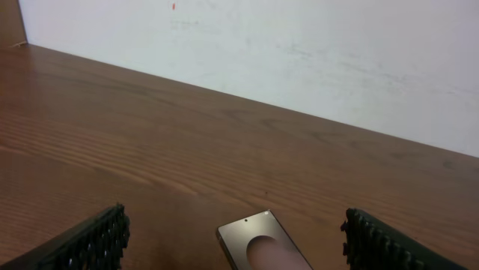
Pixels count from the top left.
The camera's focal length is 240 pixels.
Q1. How far forward of the tool tip is the phone near 260,248, along the tool axis in inches? No need to be exact. Leave out the unit.
A1. 4

Q2. Lining up with the phone near 260,248 — what's the left/right and up/down move for the gripper in inches? No need to be exact. Leave out the unit. Count right and down as positive.
A2. 1, 6

